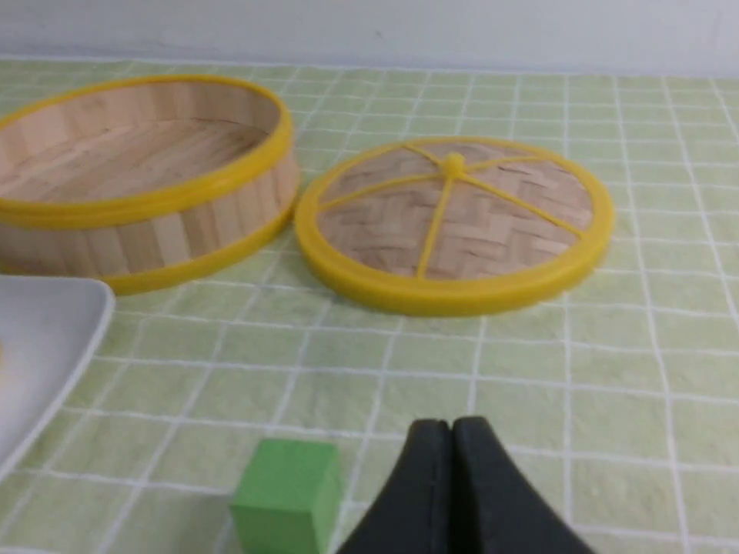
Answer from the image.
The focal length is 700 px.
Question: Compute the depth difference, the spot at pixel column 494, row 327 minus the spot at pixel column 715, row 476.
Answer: approximately 4.0in

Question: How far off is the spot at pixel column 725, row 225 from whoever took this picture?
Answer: approximately 19.0in

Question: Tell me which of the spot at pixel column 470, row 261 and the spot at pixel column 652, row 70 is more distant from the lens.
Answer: the spot at pixel column 652, row 70

